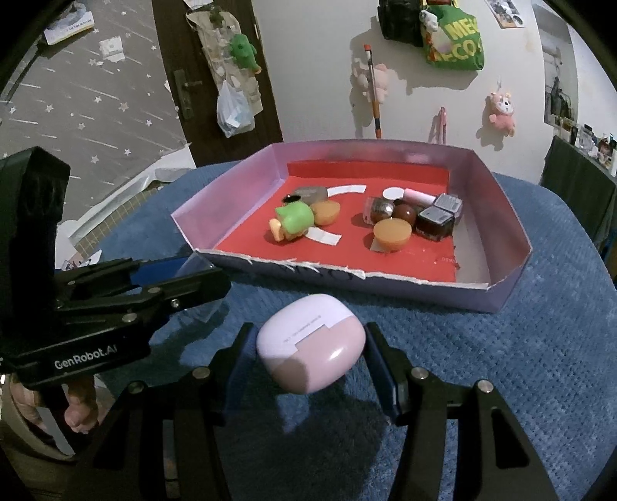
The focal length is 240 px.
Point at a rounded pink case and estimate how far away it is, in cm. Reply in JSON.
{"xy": [311, 343], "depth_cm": 10.0}
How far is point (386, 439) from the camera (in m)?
0.107
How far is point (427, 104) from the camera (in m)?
0.971
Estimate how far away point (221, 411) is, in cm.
6.3
